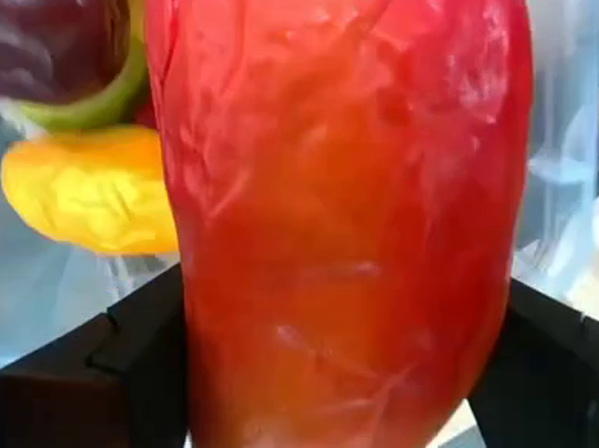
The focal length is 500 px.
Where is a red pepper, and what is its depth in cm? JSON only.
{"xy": [337, 37], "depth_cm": 6.1}
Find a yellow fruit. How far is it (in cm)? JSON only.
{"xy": [82, 178], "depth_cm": 19.6}
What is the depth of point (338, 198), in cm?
6.4
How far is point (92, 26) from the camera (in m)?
0.166
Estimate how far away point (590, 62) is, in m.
0.269
